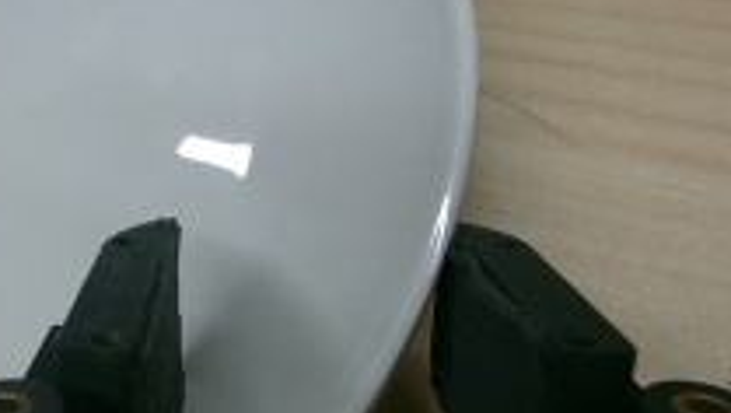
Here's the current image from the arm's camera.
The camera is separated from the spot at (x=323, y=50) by 12.4 cm.
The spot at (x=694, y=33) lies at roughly 14.8 cm from the camera.
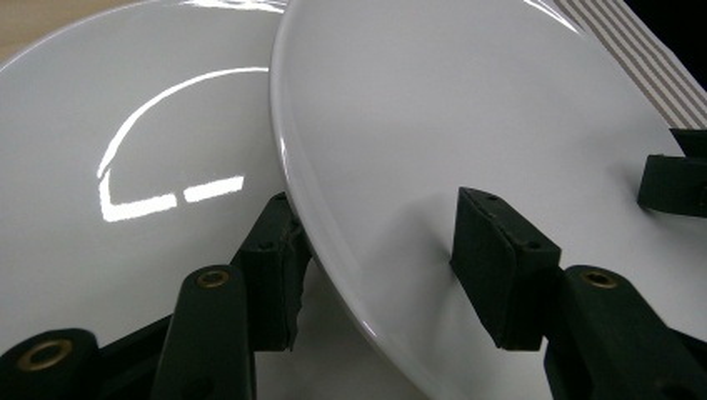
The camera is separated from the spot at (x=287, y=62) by 8.8 cm.
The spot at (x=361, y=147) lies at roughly 9.6 cm from the camera.
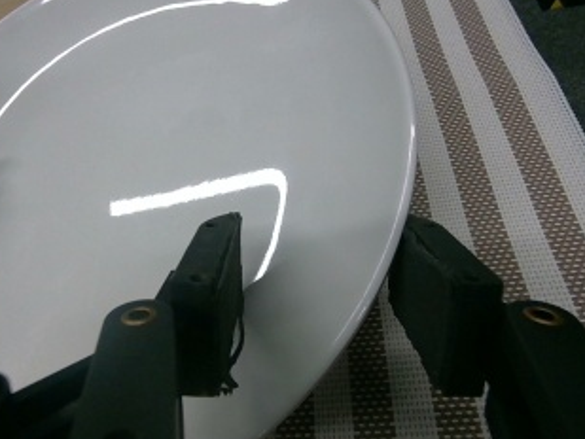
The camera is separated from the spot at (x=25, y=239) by 13.2 cm.
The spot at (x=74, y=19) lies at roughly 17.7 cm from the camera.
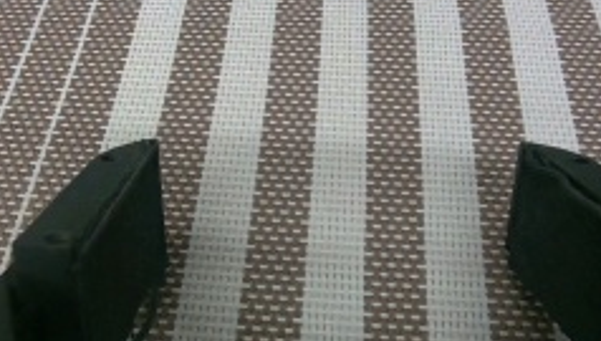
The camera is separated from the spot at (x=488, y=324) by 10.1 cm.
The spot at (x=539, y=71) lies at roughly 12.8 cm from the camera.
